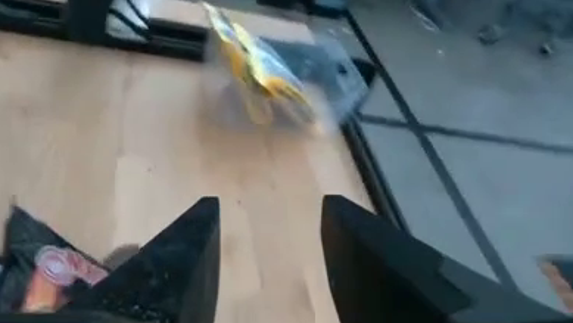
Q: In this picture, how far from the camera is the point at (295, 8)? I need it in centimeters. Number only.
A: 299.6
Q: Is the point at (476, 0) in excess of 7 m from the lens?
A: no
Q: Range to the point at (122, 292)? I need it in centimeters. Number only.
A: 6.1
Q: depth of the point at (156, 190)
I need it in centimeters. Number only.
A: 48.5
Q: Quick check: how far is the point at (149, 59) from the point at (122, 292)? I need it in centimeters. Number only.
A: 63.2
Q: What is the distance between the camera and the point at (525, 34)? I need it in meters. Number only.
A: 4.005
